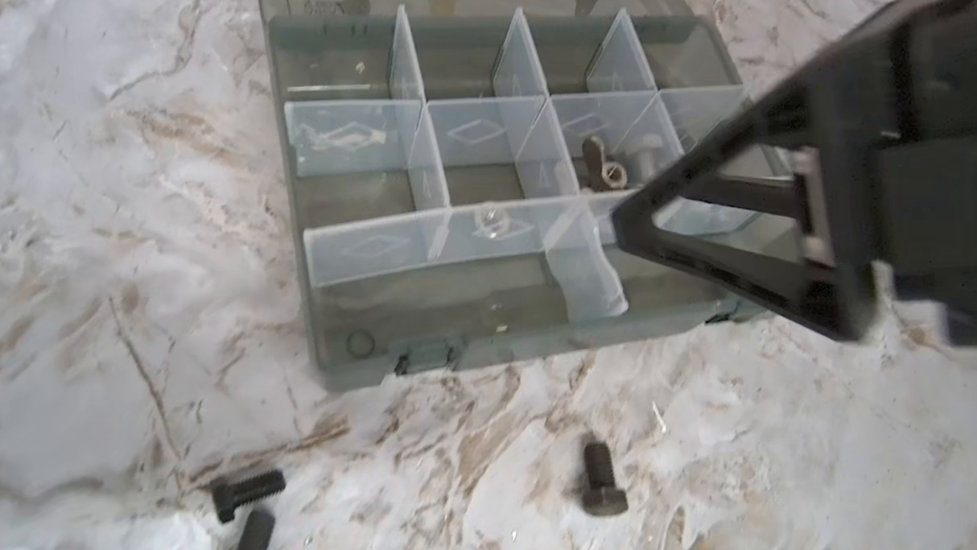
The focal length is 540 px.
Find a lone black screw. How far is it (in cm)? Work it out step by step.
Position in the image: (602, 477)
Edges: (604, 444), (604, 515)
Apparent span = 515 - 444 = 71 px
Real span ~ 3.5 cm
Distance = focal length * real span / apparent span = 540 * 3.5 / 71 = 26.6 cm
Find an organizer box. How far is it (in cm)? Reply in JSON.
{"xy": [385, 368], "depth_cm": 24.6}
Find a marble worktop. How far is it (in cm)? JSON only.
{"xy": [7, 167], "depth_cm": 29.3}
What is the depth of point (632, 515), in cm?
29.3
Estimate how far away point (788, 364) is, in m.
0.346
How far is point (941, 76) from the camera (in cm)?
10.4
